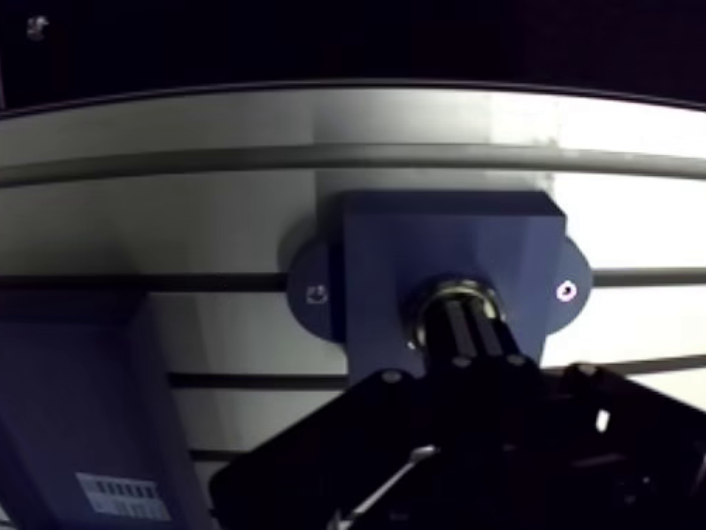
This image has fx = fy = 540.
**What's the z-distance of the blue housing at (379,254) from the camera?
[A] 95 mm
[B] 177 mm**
B

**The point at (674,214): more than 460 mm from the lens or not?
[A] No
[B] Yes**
A

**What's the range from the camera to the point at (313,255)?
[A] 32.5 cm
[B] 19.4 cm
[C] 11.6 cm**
B

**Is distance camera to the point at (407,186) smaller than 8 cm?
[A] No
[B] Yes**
A

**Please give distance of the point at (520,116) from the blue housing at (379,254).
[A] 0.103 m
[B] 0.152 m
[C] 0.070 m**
C

